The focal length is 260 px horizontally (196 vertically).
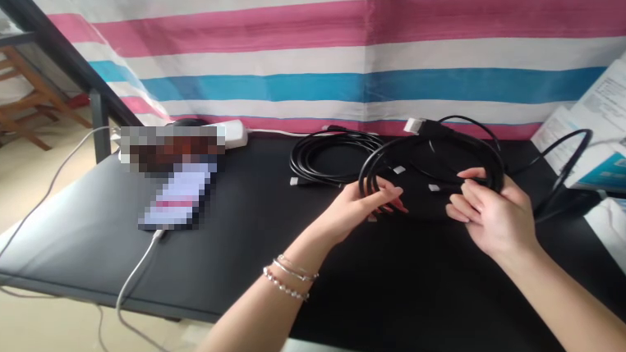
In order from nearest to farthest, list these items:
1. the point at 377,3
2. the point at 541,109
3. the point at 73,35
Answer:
the point at 377,3 → the point at 541,109 → the point at 73,35

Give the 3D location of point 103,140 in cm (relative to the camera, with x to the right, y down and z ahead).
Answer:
(-44.9, -10.2, 55.0)

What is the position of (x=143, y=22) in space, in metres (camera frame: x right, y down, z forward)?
(-0.257, -0.301, 0.333)

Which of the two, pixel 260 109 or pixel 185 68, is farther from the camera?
pixel 260 109

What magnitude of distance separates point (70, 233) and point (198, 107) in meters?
0.343

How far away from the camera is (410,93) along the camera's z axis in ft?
1.335

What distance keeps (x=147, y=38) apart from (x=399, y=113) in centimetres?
45.8

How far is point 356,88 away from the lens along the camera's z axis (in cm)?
40.2

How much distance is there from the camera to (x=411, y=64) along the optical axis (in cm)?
34.5

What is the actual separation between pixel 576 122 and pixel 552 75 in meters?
0.098

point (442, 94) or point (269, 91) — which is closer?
point (442, 94)

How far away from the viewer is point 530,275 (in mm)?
253

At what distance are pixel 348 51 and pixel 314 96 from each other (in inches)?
4.92

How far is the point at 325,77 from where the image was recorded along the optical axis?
394mm

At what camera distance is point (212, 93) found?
476mm

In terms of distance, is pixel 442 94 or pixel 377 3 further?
pixel 442 94

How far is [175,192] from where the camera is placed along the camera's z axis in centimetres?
45.9

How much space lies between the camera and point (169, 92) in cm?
49.8

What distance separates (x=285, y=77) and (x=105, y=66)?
1.654 feet

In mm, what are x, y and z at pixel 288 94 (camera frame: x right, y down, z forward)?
(-46, -197, 446)

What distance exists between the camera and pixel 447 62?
1.090 ft

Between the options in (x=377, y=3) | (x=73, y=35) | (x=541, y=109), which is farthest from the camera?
(x=73, y=35)

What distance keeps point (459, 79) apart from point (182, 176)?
512 millimetres
